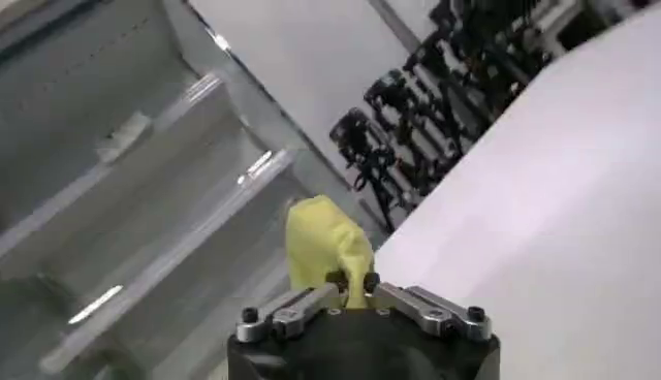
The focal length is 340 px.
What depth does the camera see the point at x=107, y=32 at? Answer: around 1.115m
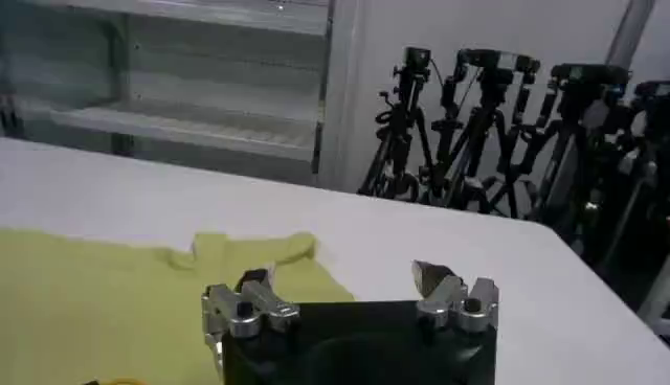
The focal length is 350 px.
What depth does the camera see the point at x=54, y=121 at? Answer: around 1.149m
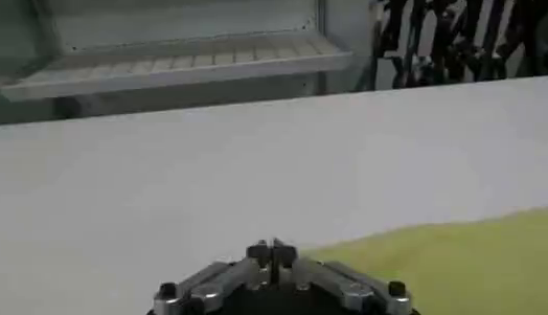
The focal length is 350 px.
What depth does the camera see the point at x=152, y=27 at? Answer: around 1.169m
